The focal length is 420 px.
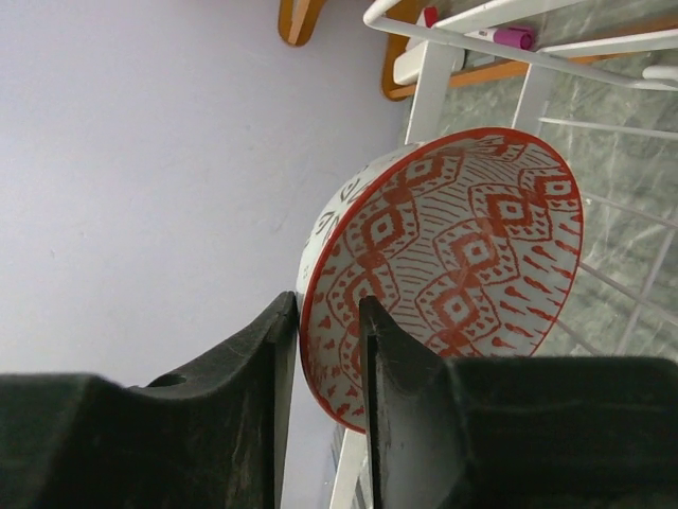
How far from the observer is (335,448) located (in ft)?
2.440

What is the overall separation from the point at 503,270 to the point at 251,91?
0.467 metres

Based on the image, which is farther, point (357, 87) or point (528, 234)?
point (357, 87)

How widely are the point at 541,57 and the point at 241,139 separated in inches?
17.65

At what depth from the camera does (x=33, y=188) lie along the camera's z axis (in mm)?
541

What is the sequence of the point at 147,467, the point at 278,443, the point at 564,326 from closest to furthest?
the point at 147,467
the point at 278,443
the point at 564,326

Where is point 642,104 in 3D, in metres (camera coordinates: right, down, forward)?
(0.142, -0.070, 0.198)

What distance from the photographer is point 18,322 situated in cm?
59.6

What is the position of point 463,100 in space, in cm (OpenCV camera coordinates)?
(10.8, -14.0, 38.4)

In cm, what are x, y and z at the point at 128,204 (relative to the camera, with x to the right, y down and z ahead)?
(-29.9, -6.5, 56.7)

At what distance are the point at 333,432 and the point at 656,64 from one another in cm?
72.3

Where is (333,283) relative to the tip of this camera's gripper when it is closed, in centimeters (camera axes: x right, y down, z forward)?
(-0.2, -0.5, 0.7)

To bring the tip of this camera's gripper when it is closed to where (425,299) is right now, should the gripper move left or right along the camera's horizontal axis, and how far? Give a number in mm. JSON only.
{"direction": "right", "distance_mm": 37}

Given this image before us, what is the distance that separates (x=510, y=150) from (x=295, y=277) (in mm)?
517

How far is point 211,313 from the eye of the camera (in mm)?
638

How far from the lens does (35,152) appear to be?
1.731 feet

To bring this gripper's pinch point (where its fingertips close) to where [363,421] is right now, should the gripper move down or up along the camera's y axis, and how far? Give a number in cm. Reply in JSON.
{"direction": "down", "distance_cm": 4.7}

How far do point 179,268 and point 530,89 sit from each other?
0.539 meters

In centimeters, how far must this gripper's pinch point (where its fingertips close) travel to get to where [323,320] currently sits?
1.0

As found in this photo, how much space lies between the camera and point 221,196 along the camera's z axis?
0.584m

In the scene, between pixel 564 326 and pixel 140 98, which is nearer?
pixel 564 326

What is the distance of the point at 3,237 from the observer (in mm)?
554

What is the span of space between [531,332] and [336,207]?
0.106 metres

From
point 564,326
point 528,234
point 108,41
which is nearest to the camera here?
point 528,234

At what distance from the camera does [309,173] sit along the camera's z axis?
1.938 ft

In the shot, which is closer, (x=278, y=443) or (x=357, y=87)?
(x=278, y=443)

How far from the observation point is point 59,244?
22.42 inches
